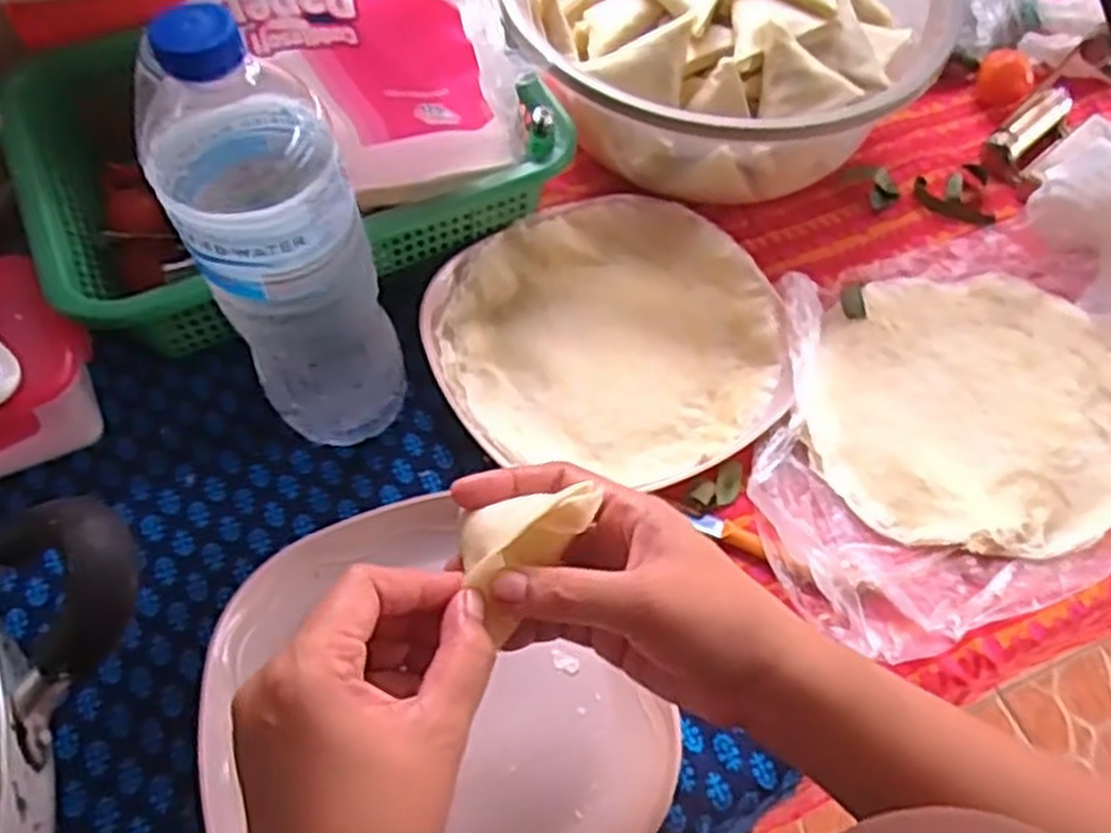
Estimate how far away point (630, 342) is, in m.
0.544
